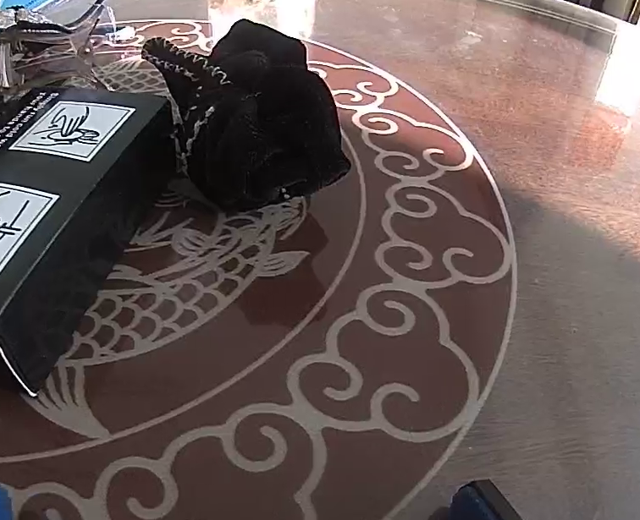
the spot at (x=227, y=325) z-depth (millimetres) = 148
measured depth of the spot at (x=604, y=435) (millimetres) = 136
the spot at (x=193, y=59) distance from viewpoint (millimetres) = 183
